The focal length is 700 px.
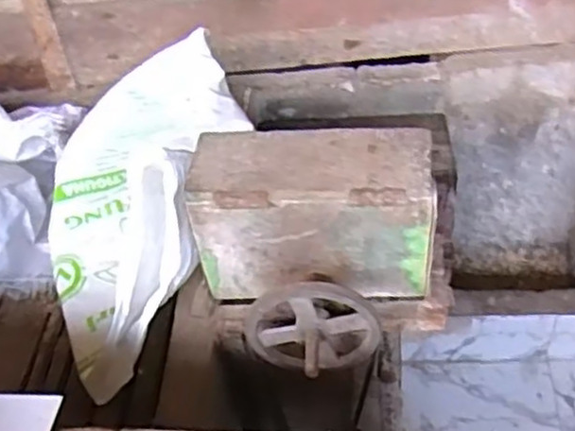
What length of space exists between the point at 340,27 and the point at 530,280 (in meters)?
0.92

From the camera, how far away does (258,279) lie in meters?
1.11

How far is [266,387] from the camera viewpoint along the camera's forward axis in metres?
1.21

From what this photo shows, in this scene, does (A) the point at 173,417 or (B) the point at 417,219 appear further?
(A) the point at 173,417

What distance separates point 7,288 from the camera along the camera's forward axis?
5.163 ft

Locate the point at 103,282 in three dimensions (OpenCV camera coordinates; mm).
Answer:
(-342, 129, 1333)

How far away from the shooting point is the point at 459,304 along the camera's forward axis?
5.594ft

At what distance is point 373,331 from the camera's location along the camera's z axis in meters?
1.03

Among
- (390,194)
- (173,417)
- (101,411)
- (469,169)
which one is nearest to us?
(390,194)

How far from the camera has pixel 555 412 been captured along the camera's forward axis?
165.5 cm

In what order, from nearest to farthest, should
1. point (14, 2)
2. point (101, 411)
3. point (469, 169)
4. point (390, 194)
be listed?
point (390, 194) < point (101, 411) < point (14, 2) < point (469, 169)

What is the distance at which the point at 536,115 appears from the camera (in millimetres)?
1783

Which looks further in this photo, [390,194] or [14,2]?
[14,2]

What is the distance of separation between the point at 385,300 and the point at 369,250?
12.0 centimetres

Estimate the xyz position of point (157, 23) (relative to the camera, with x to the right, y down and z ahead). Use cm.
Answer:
(-29.3, -42.8, 171.4)

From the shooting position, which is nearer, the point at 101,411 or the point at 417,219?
the point at 417,219

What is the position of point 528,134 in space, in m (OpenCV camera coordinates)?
(0.620, -0.202, 1.817)

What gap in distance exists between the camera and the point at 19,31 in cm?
175.1

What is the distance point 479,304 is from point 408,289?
2.120 feet

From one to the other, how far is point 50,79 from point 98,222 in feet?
1.83

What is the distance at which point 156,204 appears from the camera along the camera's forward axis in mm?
1193

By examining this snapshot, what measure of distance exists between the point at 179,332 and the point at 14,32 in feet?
3.13

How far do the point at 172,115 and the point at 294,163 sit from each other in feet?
1.97
